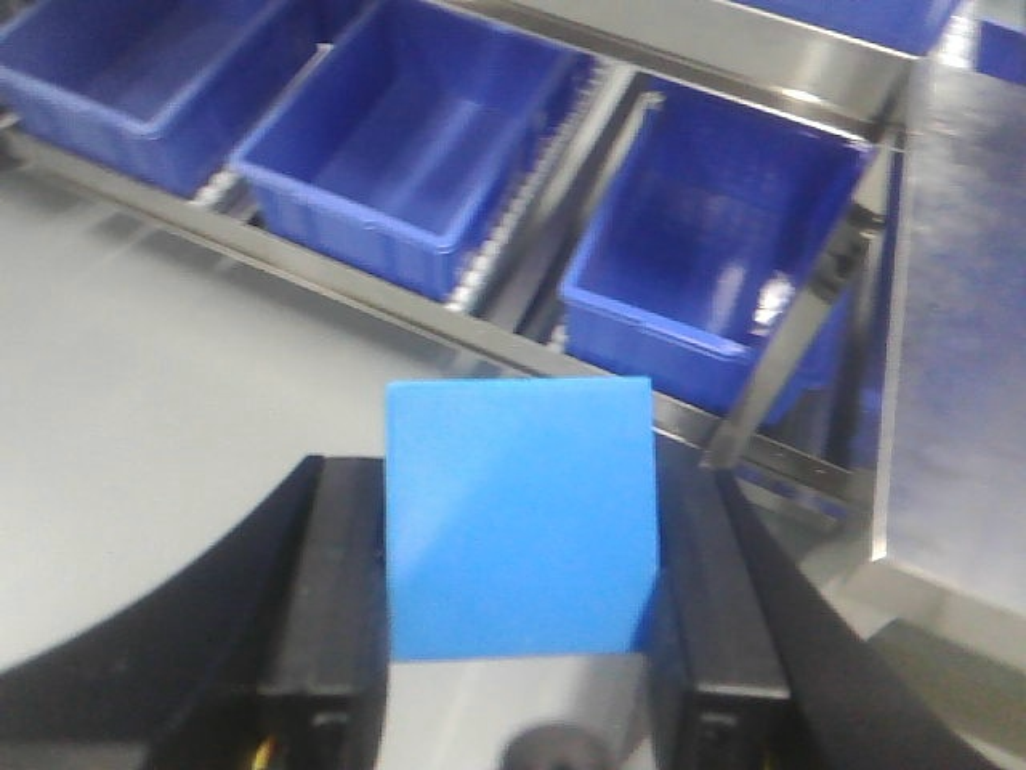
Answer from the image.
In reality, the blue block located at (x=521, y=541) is 1.4in wide.
